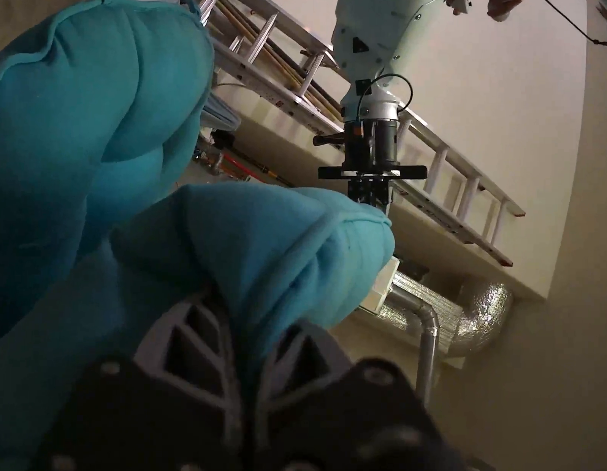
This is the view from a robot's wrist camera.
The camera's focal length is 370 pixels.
- Does the gap between the lens and pixel (180, 425) exceed 0.084 feet?
- yes
- quick q: pixel (498, 320) under 7 feet from the cam?
- no
- Which sits in front relative to the camera, pixel (98, 123) or pixel (413, 303)?
- pixel (98, 123)
- What's the depth of pixel (598, 213) in this frame? Use feet. No need to be exact.
- 8 feet
- What's the distance to pixel (476, 131) from the camera position? Use feet. No need to be exact.
- 8 feet
- Looking at this photo, what's the depth of pixel (457, 78)? Use feet. No need to be exact.
- 8 feet
- What distance is there between pixel (98, 123) and pixel (413, 303)? Use feet. No need to be exact.
- 7 feet
